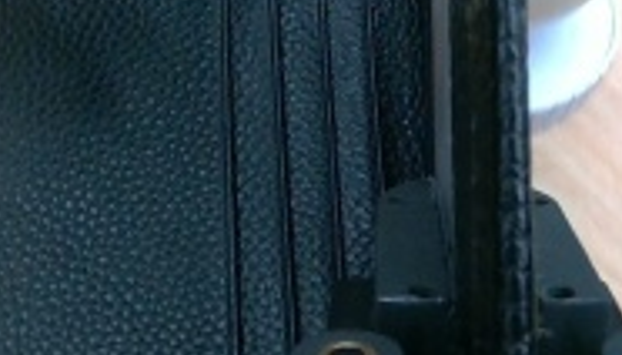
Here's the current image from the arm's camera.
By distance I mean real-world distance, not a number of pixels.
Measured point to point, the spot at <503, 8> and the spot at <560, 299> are 1.2 inches apart.
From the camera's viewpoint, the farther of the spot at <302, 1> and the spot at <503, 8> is the spot at <302, 1>.
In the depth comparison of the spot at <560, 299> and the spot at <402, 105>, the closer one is the spot at <560, 299>.
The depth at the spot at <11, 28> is 5.9 inches.
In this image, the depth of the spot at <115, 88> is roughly 5.7 inches.
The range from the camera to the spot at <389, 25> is 5.6 inches.
